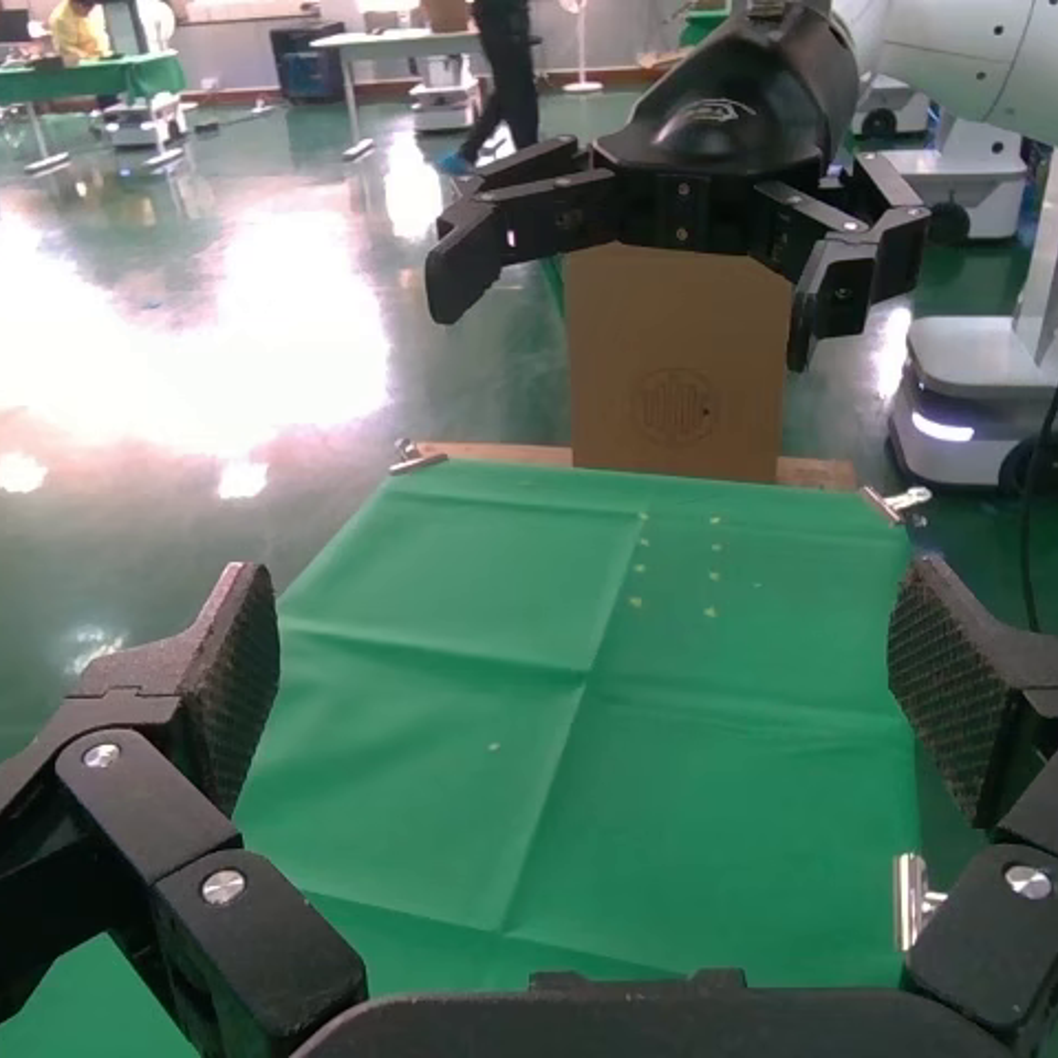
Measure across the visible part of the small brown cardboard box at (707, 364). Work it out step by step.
Actual span ≈ 38.2 cm
Edges: (569, 354), (783, 370)
Span in the image = √((783 − 569)² + (370 − 354)²) = 215 px
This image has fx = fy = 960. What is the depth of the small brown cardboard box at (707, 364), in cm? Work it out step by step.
Depth = focal length × actual span ÷ span in the image = 960 × 38.2 ÷ 215 = 170.6 cm
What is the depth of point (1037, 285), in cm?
207.8
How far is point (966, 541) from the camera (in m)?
2.008
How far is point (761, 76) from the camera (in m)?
0.314
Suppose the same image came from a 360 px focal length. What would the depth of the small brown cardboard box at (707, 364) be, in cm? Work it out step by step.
Depth = focal length × actual span ÷ span in the image = 360 × 38.2 ÷ 215 = 64.0 cm
